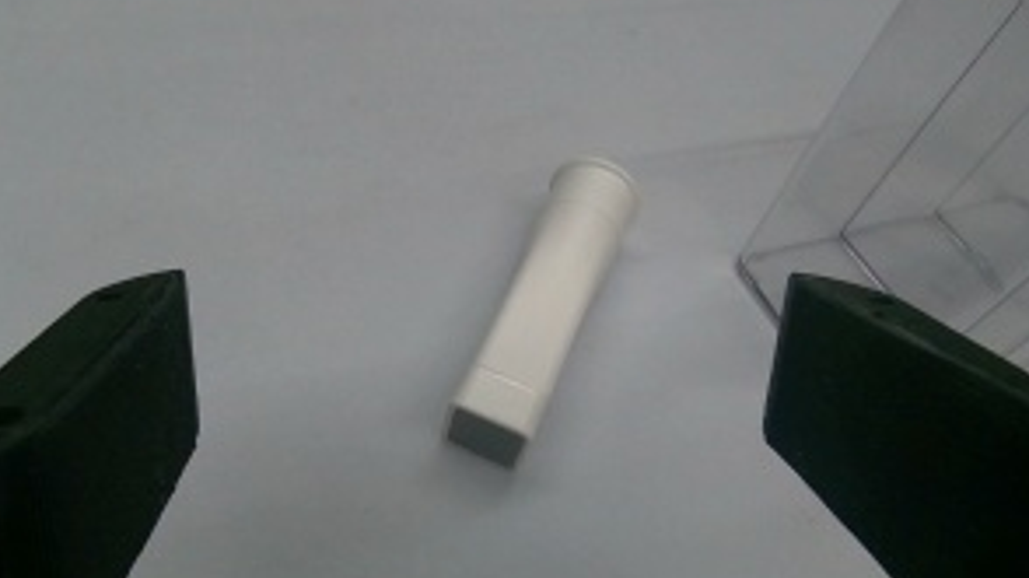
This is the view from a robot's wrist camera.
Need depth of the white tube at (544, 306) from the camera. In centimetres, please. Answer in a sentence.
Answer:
The range from the camera to the white tube at (544, 306) is 18.6 centimetres.
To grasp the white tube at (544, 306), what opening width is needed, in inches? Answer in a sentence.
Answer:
The physical width of the white tube at (544, 306) comes out to 0.7 inches.
